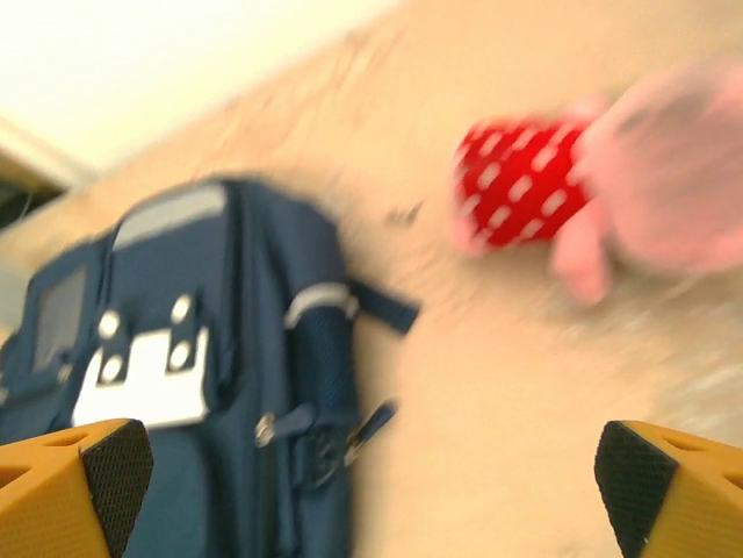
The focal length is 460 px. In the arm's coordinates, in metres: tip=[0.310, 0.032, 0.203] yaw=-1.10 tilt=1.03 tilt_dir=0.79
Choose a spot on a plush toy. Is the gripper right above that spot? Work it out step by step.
Plush toy: pixel (581, 198)
Spot straight below the gripper: (541, 494)
Error right in the picture ≈ 0.054 m
Error up in the picture ≈ 0.136 m
Picture right, in the arm's axes = (cos(yaw), sin(yaw)) = (cos(-1.10), sin(-1.10)) = (0.454, -0.891)
Picture up, in the arm's axes = (-sin(yaw), cos(yaw)) = (0.891, 0.454)
Move = error right * picture right + error up * picture up = 0.054 * (0.454, -0.891) + 0.136 * (0.891, 0.454) = (0.146, 0.014) m
Target = tip + move = (0.310, 0.032) + (0.146, 0.014) = (0.456, 0.046) m
Length of the move = sqrt(0.146^2 + 0.014^2) = 0.147 m
Lined up (within 0.02 m)? 0.147 >= 0.02, so no
